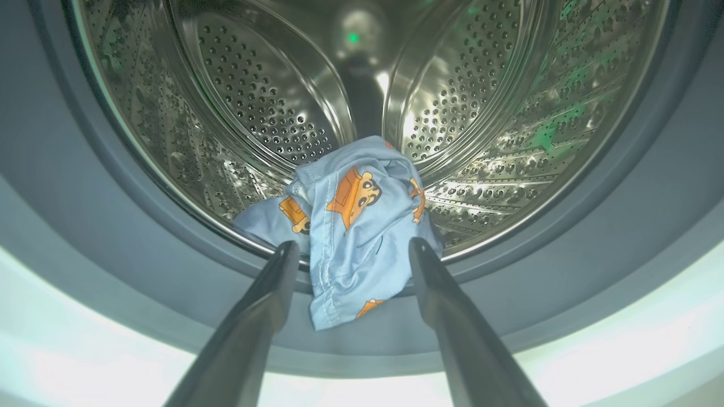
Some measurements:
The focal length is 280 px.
**Which lies at the greater depth: the point at (140,148) or the grey rubber lip at (543,265)? Use a full sentence.**
Between the grey rubber lip at (543,265) and the point at (140,148), the one that lies farther from the camera is the grey rubber lip at (543,265).

**Looking at this photo, is the point at (607,364) or the point at (590,296) farther from where the picture was taken? Use a full sentence.**
Of the two, the point at (607,364) and the point at (590,296), the farther is the point at (607,364).

**How far is the point at (73,176) from me, looking through this camera? Use a full sentence.**
The camera is separated from the point at (73,176) by 10.3 cm.

**Depth of the point at (504,296) from the viewer? Use a full sentence.**
The point at (504,296) has a depth from the camera of 16.8 cm.

**Measure how far the point at (140,148) and the grey rubber lip at (543,265) are from each other. Use a full sentence.**
The straight-line distance between the point at (140,148) and the grey rubber lip at (543,265) is 23.8 cm.

